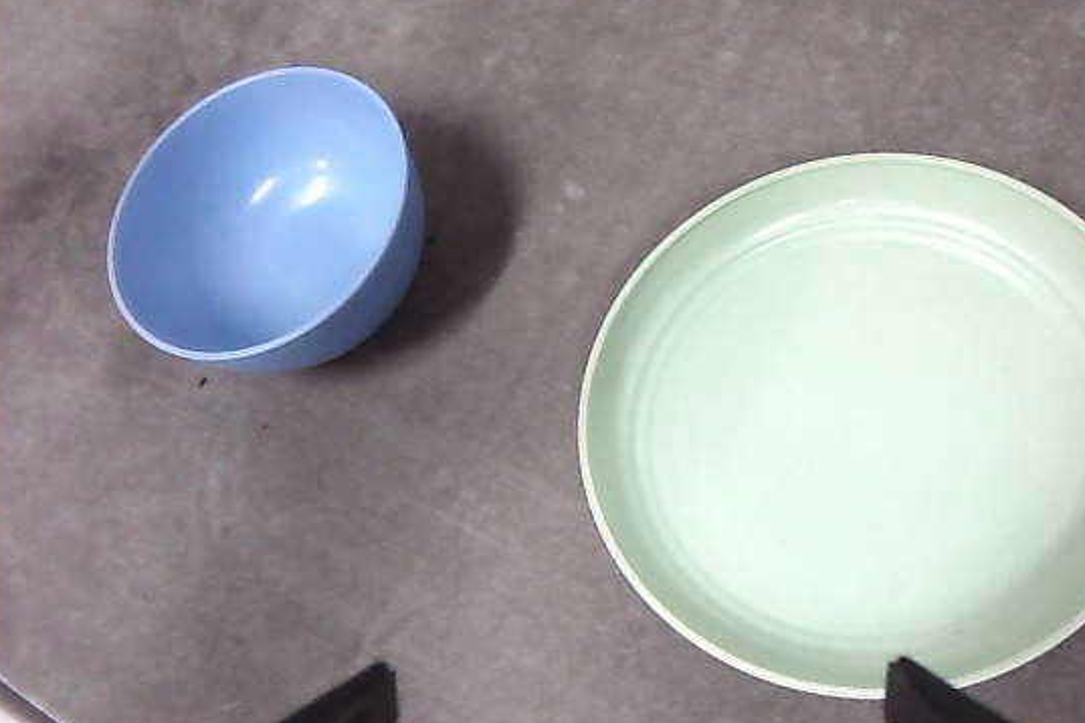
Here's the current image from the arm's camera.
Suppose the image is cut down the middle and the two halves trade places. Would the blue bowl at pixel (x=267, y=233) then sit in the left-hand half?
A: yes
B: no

B

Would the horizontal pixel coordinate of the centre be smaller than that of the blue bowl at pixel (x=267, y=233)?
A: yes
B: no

B

